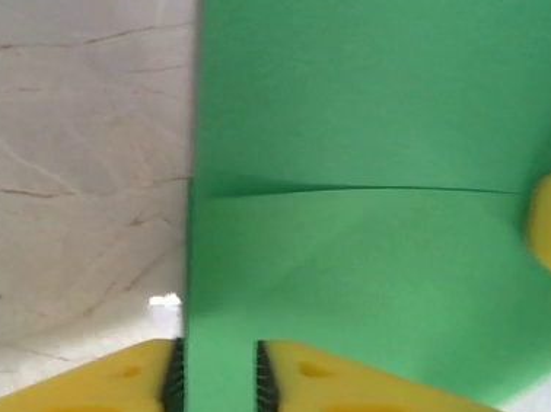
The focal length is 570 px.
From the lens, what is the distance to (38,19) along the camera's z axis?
0.08 meters

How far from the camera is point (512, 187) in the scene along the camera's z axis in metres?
0.12

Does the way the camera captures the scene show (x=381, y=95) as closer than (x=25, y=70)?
No

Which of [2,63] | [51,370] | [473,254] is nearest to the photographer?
[2,63]

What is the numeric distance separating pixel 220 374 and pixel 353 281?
0.105 ft

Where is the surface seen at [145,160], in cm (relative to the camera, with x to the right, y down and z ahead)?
(-2.2, -0.8, 9.4)

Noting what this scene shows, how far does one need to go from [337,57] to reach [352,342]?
2.32 inches

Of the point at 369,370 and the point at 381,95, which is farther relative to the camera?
the point at 381,95

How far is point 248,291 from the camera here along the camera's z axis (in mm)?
109

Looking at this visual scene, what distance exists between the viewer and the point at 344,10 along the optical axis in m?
0.10

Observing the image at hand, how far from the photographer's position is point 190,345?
0.11 m

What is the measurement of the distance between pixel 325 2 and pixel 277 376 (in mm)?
59

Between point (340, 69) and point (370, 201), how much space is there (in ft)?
0.09

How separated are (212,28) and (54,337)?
0.196 ft

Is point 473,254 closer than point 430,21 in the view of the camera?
No

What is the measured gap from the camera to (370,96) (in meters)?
0.10

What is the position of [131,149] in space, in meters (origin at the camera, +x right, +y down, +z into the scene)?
(-0.024, -0.009, 0.092)

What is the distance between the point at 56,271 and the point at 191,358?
0.106ft

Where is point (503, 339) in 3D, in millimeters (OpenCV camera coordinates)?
(51, 30, 139)

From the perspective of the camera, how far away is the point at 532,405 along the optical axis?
0.523ft

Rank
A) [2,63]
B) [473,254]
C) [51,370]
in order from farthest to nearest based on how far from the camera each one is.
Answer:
1. [473,254]
2. [51,370]
3. [2,63]

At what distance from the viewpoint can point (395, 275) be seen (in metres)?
0.12

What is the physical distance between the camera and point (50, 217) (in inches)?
3.58
